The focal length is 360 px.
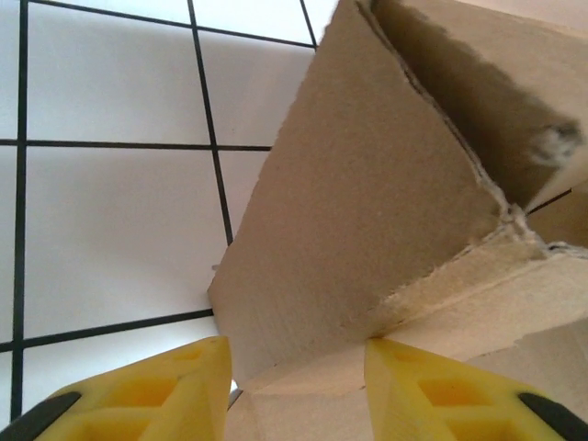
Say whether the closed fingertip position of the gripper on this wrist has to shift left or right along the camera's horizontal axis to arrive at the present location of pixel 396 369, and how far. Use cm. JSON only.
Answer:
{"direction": "right", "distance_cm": 2.0}

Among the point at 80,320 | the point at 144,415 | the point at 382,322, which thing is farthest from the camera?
the point at 80,320

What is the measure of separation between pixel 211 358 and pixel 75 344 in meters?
0.12

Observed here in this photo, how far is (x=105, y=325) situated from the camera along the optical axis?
0.17m

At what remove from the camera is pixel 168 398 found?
0.208 ft

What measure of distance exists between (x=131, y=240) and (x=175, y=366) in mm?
129

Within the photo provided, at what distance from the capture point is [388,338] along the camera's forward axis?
9.4cm

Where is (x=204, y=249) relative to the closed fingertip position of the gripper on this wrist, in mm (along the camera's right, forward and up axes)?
(-50, 107, 19)

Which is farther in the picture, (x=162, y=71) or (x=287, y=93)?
(x=287, y=93)

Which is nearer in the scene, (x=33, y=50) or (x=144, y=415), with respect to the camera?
(x=144, y=415)

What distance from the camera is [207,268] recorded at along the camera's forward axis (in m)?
0.20

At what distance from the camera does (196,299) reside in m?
0.19

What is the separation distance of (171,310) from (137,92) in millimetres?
134

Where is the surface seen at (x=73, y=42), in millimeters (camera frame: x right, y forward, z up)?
(-132, 217, 108)

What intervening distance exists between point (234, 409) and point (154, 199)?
117mm

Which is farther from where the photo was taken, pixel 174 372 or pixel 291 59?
pixel 291 59

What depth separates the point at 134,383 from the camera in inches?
2.79

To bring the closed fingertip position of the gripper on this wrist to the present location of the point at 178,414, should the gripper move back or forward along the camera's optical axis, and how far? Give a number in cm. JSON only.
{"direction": "back", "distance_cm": 3.5}

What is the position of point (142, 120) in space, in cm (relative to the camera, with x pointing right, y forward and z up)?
(-8.9, 21.5, 6.1)

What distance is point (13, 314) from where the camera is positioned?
156 mm

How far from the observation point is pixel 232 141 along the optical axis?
235 millimetres

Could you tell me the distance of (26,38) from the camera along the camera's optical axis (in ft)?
0.68

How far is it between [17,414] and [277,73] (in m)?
0.25

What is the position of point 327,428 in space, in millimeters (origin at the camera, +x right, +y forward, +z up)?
(19, 189, -108)

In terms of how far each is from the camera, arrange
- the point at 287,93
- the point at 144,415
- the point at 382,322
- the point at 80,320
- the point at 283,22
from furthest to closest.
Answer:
the point at 283,22
the point at 287,93
the point at 80,320
the point at 382,322
the point at 144,415

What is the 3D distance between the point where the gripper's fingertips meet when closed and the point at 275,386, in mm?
71

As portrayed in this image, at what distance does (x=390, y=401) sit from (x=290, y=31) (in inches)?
11.64
